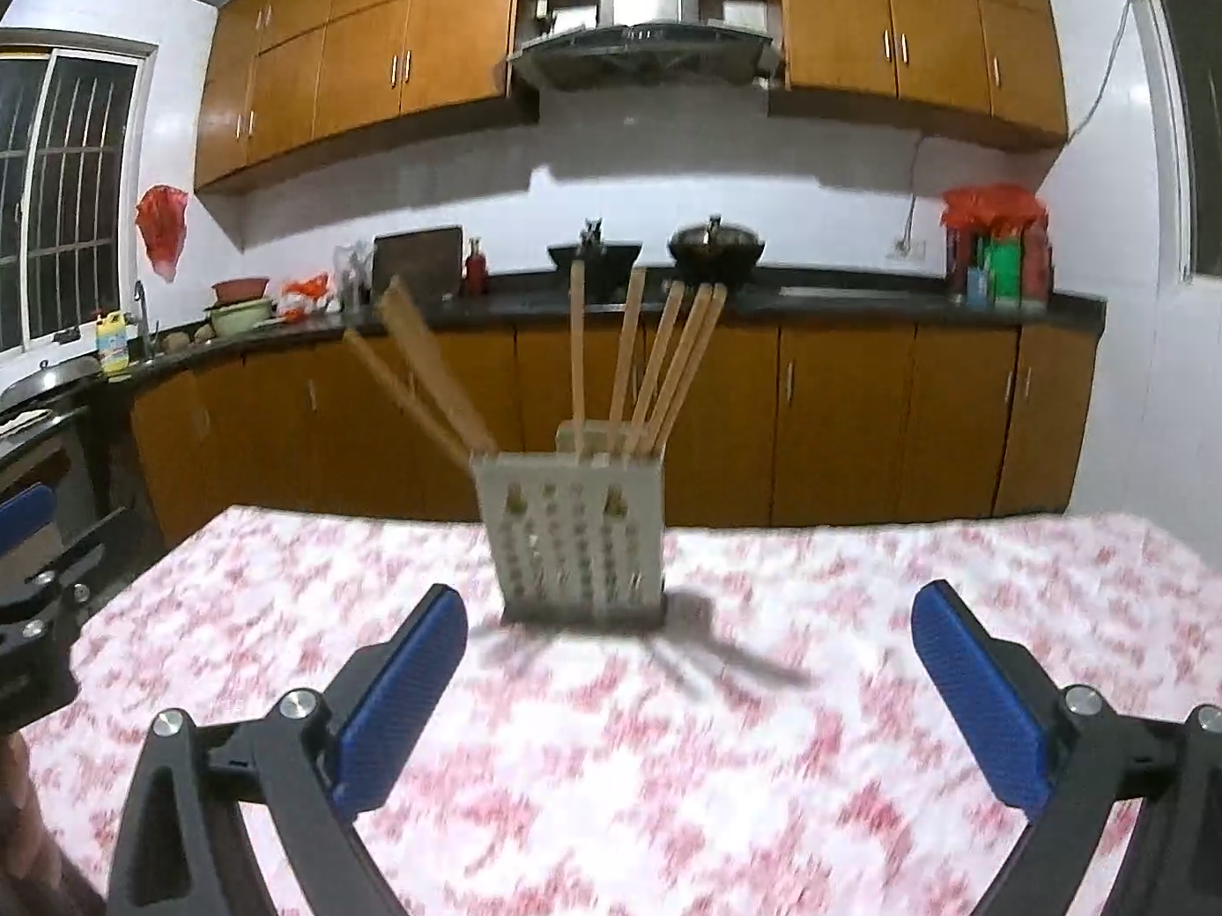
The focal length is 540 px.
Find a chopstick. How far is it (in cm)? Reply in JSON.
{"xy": [403, 320], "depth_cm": 28.1}
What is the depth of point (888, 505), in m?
1.673
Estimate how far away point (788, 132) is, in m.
1.816
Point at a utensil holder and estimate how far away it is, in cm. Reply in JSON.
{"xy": [573, 531], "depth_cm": 36.6}
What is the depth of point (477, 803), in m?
0.233
